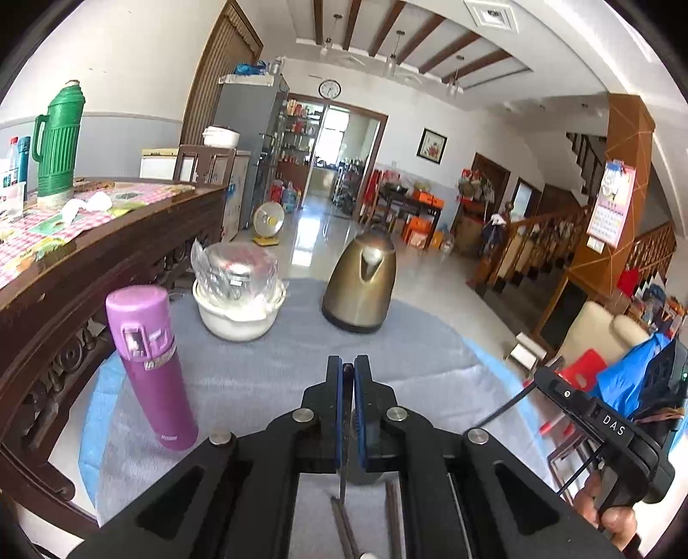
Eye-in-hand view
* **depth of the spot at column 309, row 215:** 13.4 feet
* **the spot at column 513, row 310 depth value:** 8.2 feet
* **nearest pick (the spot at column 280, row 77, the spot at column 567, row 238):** the spot at column 280, row 77
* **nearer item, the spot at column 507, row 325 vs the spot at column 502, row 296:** the spot at column 507, row 325
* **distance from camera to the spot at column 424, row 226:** 13.3 feet
